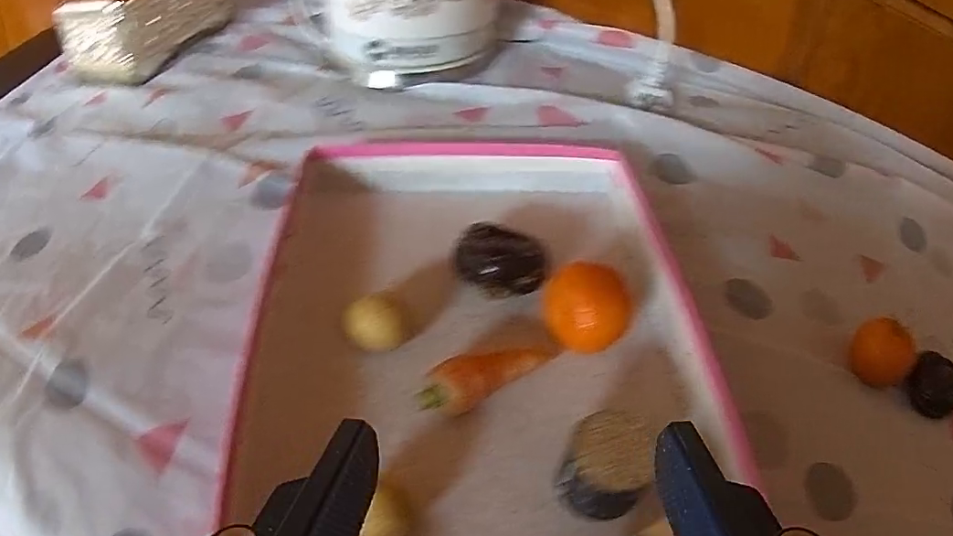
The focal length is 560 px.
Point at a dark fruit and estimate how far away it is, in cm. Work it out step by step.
Position in the image: (500, 259)
Opposite edges: (490, 295), (511, 228)
Apparent size = √((511 - 490)² + (295 - 228)²) = 70 px
Real size ≈ 3.4 cm
Distance = focal length · real size / apparent size = 560 · 3.4 / 70 = 27.2 cm
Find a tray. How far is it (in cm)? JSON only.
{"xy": [696, 340], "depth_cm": 23.2}
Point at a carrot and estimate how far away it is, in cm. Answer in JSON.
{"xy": [488, 376], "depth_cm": 22.2}
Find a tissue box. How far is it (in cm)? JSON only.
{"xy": [143, 25], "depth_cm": 39.9}
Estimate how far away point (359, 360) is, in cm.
23.6
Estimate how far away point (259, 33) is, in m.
0.49
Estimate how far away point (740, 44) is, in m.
0.47
